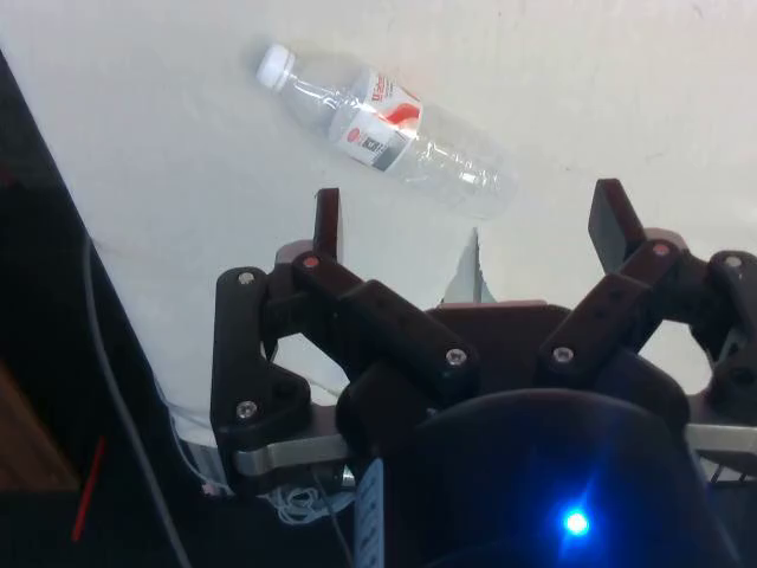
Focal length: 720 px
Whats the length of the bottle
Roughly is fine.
Judging from the image, the bottle is about 23 cm long.
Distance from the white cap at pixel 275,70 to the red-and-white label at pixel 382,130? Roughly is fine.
The distance from the red-and-white label at pixel 382,130 to the white cap at pixel 275,70 is 11 cm.
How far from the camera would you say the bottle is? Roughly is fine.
The bottle has a depth from the camera of 55 cm.
